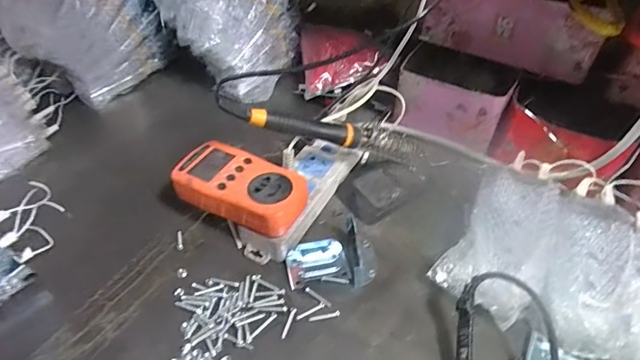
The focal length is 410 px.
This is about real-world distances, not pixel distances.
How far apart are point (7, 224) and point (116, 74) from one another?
299mm

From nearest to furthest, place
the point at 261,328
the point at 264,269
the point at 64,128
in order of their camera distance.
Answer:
the point at 261,328
the point at 264,269
the point at 64,128

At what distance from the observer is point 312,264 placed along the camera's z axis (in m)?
0.40

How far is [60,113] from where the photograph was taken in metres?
0.57

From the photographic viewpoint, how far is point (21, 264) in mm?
372

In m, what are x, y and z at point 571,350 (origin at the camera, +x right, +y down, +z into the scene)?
(0.206, 0.139, 0.335)

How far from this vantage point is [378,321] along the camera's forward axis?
365 millimetres

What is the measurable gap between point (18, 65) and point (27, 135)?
0.563ft

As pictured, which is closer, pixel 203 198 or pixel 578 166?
pixel 203 198

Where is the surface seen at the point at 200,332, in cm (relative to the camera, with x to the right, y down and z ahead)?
(-10.2, 13.0, 34.9)

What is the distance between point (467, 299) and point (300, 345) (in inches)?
5.69

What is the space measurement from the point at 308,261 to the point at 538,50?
0.37 meters

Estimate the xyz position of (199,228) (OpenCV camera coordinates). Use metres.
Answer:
(-0.128, 0.051, 0.435)

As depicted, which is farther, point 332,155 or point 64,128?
point 64,128

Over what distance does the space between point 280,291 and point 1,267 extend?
24.1 cm

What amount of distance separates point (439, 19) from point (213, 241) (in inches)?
15.67

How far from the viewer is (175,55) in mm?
664

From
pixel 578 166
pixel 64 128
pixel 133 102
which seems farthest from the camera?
pixel 133 102

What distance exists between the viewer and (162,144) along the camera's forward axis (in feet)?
1.88

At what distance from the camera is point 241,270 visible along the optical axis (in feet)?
1.30

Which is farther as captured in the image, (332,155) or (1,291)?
(332,155)

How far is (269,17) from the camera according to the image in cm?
57.9

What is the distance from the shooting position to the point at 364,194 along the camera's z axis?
461 millimetres
